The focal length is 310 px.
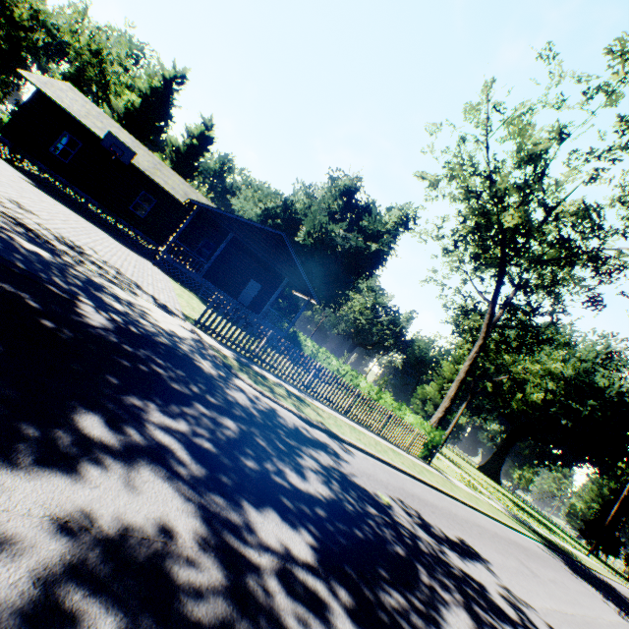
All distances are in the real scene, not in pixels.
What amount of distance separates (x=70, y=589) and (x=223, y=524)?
1330 mm

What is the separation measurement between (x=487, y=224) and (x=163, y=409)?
2278 cm

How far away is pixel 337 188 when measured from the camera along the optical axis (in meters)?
42.7

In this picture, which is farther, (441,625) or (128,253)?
(128,253)

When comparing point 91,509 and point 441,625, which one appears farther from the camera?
point 441,625

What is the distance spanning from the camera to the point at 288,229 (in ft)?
131

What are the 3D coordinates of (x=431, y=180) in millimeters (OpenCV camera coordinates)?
(9383, -10717, 25125)

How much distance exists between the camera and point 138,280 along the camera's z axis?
1107 cm

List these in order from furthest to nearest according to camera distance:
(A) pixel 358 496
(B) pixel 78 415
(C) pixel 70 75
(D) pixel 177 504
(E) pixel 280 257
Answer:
(C) pixel 70 75 → (E) pixel 280 257 → (A) pixel 358 496 → (B) pixel 78 415 → (D) pixel 177 504

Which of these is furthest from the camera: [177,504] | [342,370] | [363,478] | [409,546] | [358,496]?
[342,370]

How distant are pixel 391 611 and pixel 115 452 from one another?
3.19 metres

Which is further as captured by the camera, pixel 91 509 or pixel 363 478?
pixel 363 478

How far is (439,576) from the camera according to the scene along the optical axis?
484 centimetres

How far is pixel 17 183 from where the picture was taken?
44.1 ft

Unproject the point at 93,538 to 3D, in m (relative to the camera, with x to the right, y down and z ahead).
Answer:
(-1.38, 1.40, 1.97)

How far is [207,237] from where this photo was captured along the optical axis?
963 inches

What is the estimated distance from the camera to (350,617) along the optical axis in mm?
2783

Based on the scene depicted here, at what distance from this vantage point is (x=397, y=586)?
3771 mm

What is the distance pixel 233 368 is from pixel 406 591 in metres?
5.60

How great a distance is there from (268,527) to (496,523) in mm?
15731

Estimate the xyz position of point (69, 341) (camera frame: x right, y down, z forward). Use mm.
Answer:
(-3091, 341, 3965)

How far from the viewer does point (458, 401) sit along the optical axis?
75.2 m

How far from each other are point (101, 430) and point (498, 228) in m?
23.1
